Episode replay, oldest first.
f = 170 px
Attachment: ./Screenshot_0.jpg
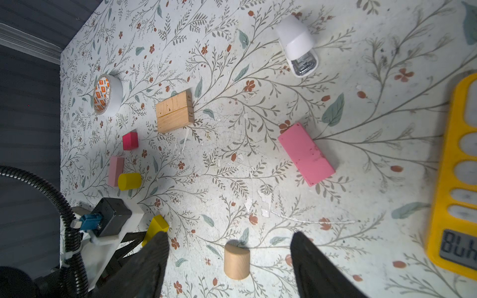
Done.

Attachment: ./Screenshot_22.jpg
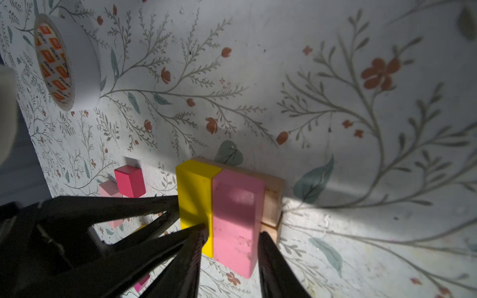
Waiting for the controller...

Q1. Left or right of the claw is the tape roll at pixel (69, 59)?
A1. Looks like left.

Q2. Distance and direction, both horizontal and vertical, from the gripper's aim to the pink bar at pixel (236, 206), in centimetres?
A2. You'd go 0.5 cm right and 1.6 cm up.

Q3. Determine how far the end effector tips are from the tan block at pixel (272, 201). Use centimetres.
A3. About 3.3 cm from the tan block at pixel (272, 201).

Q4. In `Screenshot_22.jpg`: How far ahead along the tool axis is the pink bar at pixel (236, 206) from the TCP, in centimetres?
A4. 0.9 cm forward.

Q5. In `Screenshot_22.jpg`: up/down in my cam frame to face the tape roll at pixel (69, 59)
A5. Move up in the image.

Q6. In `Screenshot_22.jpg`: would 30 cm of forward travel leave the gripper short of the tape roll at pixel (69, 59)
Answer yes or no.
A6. No

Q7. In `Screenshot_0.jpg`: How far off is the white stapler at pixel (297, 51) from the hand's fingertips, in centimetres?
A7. 16.2 cm from the fingertips.

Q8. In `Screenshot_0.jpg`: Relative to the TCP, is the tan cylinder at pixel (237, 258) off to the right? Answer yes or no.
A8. Yes

